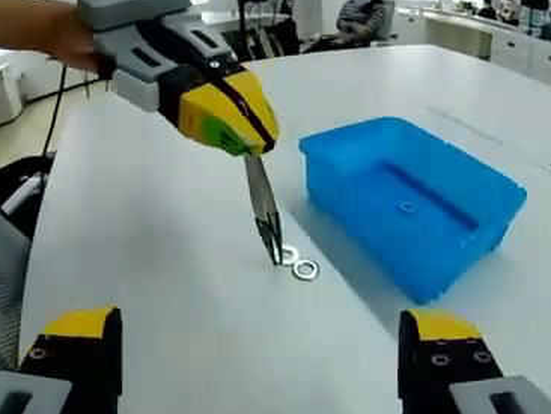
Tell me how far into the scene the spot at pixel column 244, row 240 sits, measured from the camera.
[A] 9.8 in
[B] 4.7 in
A
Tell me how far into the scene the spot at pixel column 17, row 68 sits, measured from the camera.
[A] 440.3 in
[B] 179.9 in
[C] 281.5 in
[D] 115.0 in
D
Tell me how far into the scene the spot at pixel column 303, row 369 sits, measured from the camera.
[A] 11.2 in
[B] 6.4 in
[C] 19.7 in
B
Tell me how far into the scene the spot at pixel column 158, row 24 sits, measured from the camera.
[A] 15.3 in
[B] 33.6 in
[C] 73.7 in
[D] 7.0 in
D
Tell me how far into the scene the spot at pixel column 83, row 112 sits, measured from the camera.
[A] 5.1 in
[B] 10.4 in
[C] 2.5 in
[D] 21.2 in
D
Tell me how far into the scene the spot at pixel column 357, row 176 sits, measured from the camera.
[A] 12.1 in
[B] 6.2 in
A
